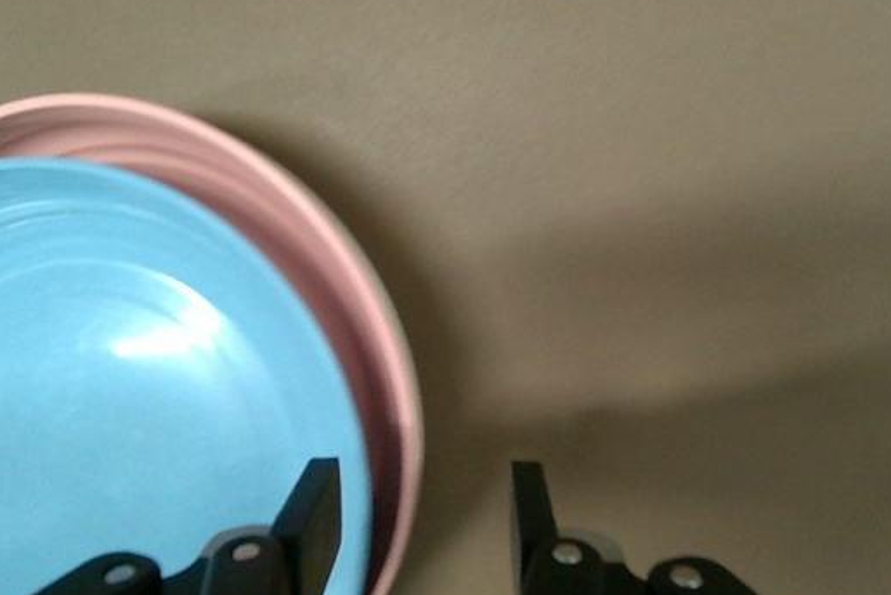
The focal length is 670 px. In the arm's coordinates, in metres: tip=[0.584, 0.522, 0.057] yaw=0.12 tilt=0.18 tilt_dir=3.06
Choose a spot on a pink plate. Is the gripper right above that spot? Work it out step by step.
Pink plate: at (312, 254)
Going straight down, the gripper lands at: (469, 422)
Error right in the image ~ -0.042 m
Error up in the image ~ 0.057 m
Image right, in the arm's axes = (cos(yaw), sin(yaw)) = (cos(0.12), sin(0.12)) = (0.993, 0.120)
Image up, in the arm's axes = (-sin(yaw), cos(yaw)) = (-0.120, 0.993)
Move = error right * image right + error up * image up = -0.042 * (0.993, 0.120) + 0.057 * (-0.120, 0.993) = (-0.049, 0.052) m
Goal = tip + move = (0.584, 0.522) + (-0.049, 0.052) = (0.535, 0.574) m
Distance to move = sqrt((-0.049)**2 + 0.052**2) = 0.071 m
Lined up (within 0.02 m)? 0.071 >= 0.02, so no
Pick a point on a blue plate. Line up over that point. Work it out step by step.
Blue plate: at (104, 392)
Going straight down, the gripper lands at: (469, 422)
Error right in the image ~ -0.120 m
Error up in the image ~ 0.010 m
Image right, in the arm's axes = (cos(yaw), sin(yaw)) = (cos(0.12), sin(0.12)) = (0.993, 0.120)
Image up, in the arm's axes = (-sin(yaw), cos(yaw)) = (-0.120, 0.993)
Move = error right * image right + error up * image up = -0.120 * (0.993, 0.120) + 0.010 * (-0.120, 0.993) = (-0.120, -0.004) m
Goal = tip + move = (0.584, 0.522) + (-0.120, -0.004) = (0.464, 0.518) m
Distance to move = sqrt((-0.120)**2 + (-0.004)**2) = 0.120 m
Lined up before the move (within 0.02 m)? 0.120 >= 0.02, so no
